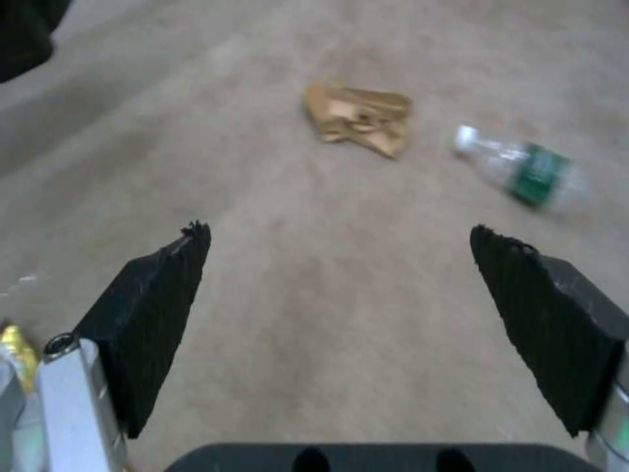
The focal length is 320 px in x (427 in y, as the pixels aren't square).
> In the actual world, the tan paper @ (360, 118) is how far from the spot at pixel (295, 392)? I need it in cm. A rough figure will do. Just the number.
33
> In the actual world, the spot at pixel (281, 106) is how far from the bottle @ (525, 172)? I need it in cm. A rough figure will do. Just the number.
39
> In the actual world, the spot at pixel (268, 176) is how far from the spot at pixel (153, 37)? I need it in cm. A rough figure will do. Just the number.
36
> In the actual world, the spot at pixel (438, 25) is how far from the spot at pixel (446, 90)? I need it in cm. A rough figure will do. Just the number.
20
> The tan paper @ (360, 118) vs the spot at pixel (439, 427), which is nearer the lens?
spot at pixel (439, 427)
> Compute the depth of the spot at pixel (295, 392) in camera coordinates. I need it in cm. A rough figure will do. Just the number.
34
